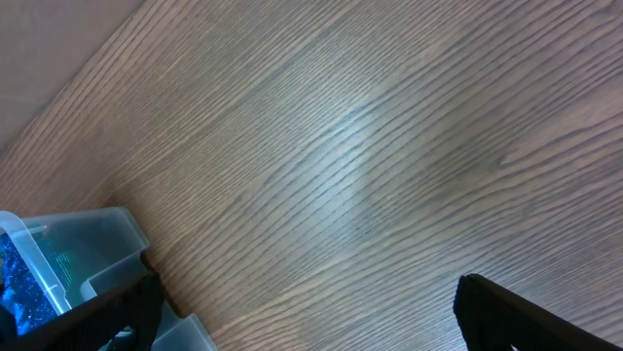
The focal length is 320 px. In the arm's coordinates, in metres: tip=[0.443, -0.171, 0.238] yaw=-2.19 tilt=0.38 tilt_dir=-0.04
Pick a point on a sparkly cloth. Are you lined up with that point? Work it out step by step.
Sparkly cloth: at (24, 301)
Where the gripper would land: (360, 182)
Error right in the image ≈ -0.312 m
Error up in the image ≈ -0.114 m
Image right, in the arm's axes = (cos(yaw), sin(yaw)) = (cos(-2.19), sin(-2.19)) = (-0.580, -0.814)
Image up, in the arm's axes = (-sin(yaw), cos(yaw)) = (0.814, -0.580)
Move = error right * image right + error up * image up = -0.312 * (-0.580, -0.814) + (-0.114) * (0.814, -0.580) = (0.088, 0.320) m
Goal = tip + move = (0.443, -0.171) + (0.088, 0.320) = (0.531, 0.149) m
Distance to move = sqrt(0.088^2 + 0.320^2) = 0.332 m
Lined up (within 0.02 m)? 0.332 >= 0.02, so no
